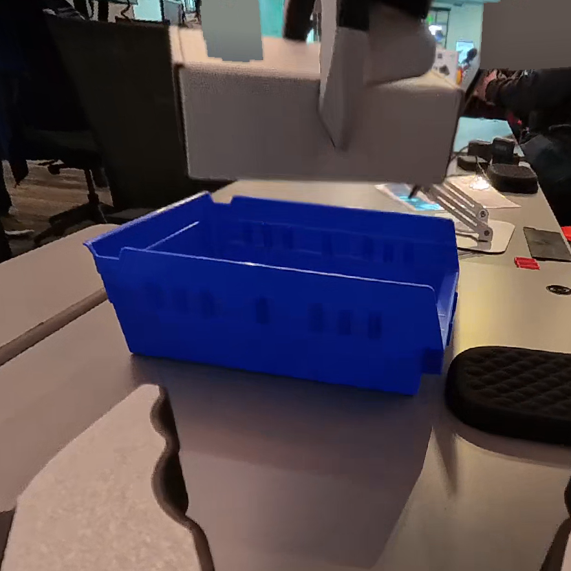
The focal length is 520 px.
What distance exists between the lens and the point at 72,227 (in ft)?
11.332

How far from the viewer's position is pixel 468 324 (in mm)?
558

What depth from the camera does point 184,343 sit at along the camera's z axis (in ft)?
1.554

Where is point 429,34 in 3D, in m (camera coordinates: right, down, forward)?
(0.076, -0.122, 0.292)

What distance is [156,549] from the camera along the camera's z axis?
0.075 m

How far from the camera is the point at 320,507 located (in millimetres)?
306

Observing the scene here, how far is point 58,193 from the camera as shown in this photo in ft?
14.065

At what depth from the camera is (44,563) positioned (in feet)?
0.246

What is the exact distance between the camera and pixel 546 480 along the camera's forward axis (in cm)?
31.5

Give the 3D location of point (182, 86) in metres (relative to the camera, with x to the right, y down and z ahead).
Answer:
(-0.045, -0.091, 0.299)

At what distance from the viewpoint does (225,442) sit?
0.374m
